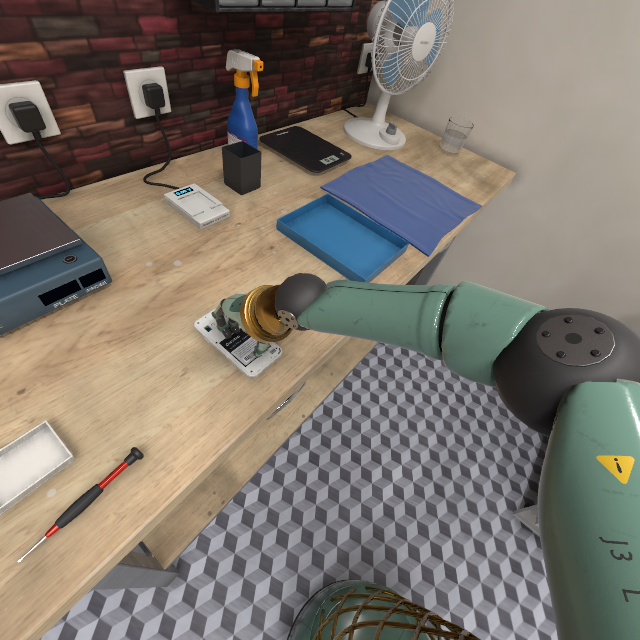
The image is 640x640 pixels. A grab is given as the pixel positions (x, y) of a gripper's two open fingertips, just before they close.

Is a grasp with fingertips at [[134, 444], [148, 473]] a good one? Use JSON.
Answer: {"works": false, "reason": "off_balance"}

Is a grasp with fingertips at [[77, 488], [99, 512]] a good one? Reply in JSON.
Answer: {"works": true}

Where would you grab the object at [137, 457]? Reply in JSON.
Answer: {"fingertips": [[78, 489], [97, 512]]}

